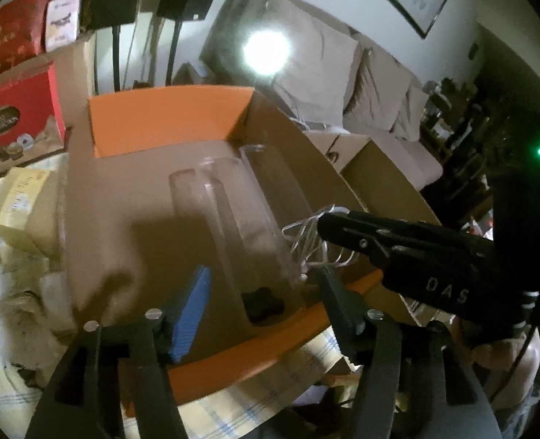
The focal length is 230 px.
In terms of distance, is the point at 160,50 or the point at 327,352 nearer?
the point at 327,352

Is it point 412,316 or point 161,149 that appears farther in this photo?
point 161,149

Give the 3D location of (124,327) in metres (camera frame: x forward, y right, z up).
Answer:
(0.068, -0.057, -0.043)

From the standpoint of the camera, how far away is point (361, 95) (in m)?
1.06

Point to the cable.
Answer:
(323,245)

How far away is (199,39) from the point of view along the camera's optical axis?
736 mm

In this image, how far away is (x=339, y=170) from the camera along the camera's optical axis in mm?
499

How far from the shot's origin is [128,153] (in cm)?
25.6

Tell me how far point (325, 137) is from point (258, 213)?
20.0cm

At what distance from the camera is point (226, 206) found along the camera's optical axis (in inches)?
10.66

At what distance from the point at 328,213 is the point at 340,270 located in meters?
0.10

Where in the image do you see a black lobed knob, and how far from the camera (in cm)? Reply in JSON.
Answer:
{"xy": [263, 304], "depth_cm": 19.2}

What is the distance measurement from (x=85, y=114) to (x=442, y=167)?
2.26 meters

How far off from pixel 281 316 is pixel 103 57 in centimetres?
100.9

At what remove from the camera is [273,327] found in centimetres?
18.3

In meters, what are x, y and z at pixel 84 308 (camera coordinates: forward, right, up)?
(0.141, -0.168, -0.083)

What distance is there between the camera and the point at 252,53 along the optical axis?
0.53 m

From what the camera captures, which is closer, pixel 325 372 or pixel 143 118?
pixel 325 372

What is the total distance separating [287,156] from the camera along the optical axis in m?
0.28

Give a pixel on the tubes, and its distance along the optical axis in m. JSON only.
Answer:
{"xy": [228, 196], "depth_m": 0.280}
